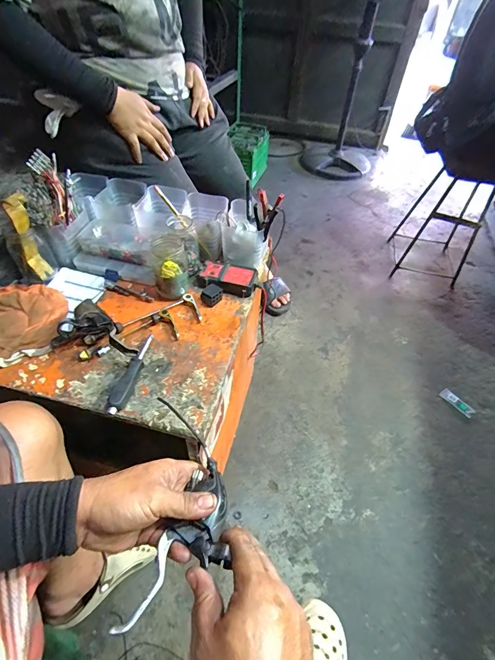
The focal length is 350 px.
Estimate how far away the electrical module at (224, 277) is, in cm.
67.6
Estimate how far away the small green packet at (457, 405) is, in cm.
108.9
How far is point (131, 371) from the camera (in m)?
0.519
